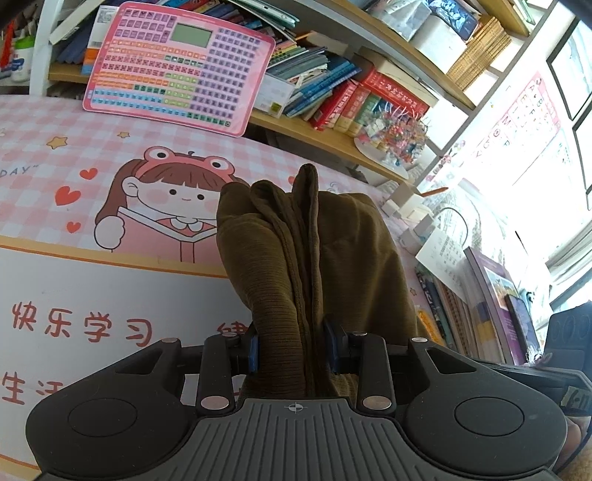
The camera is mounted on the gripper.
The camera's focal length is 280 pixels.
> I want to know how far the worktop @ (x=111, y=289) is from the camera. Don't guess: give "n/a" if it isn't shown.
It's 19.9 cm away.
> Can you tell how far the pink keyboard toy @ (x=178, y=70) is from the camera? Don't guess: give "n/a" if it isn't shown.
Roughly 35.9 cm.
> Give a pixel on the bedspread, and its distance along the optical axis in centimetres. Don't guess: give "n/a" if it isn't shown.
n/a
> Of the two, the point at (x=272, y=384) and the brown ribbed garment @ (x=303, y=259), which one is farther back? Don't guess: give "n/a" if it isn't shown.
Looks like the brown ribbed garment @ (x=303, y=259).
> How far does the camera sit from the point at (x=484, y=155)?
96.7 cm from the camera.
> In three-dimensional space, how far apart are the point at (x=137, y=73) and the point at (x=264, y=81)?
Straight line: 24.1 cm.
